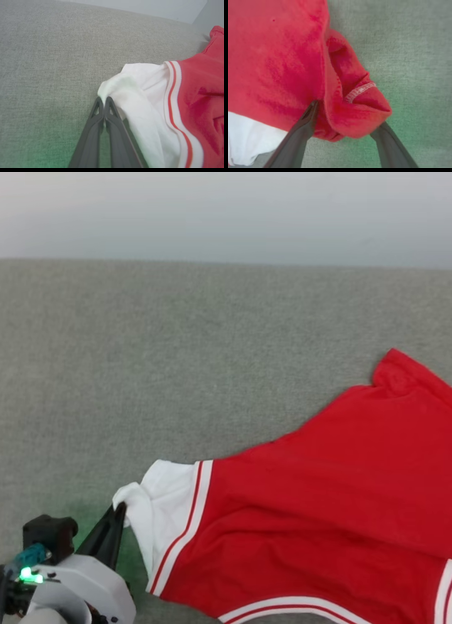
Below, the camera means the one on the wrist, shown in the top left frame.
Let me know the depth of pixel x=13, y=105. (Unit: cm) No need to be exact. 10 cm.
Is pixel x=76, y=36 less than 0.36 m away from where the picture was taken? Yep.
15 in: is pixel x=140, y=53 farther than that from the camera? Nope.
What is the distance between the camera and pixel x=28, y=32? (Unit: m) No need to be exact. 0.15 m.
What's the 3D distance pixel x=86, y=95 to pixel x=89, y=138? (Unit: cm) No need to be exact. 6 cm.
